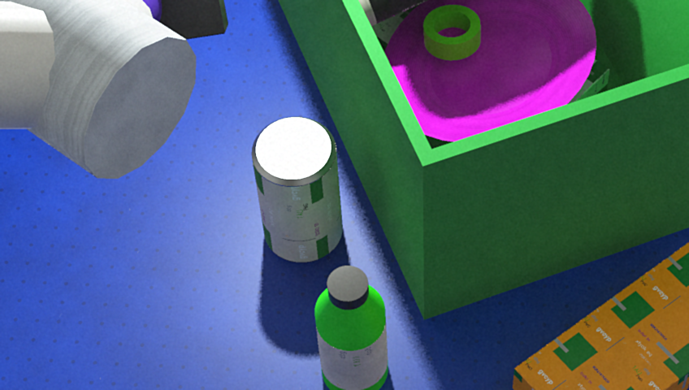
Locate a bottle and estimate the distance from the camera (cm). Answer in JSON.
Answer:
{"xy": [352, 332], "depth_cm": 122.9}

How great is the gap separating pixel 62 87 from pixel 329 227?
0.524 meters

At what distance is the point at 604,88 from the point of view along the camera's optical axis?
145.3 cm

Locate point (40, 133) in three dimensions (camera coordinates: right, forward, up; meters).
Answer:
(-0.160, 0.880, 0.032)

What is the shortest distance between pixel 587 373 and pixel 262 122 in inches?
14.79

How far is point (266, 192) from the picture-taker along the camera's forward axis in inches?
51.46

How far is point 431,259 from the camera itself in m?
1.273

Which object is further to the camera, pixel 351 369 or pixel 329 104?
pixel 329 104

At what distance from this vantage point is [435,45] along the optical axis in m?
1.419

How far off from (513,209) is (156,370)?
315 mm

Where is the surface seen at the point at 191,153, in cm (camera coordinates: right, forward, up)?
(-13.3, 144.8, 3.6)

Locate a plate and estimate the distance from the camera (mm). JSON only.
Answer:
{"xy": [503, 69], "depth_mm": 1414}

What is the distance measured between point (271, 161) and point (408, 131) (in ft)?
0.495

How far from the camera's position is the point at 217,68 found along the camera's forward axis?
149.8 cm

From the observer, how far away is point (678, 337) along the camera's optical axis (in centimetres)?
128.9

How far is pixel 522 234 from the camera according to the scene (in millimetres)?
1293

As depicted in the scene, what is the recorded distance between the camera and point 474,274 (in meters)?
1.316

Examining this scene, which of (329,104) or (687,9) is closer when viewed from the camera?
(687,9)

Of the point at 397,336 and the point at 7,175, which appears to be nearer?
the point at 397,336
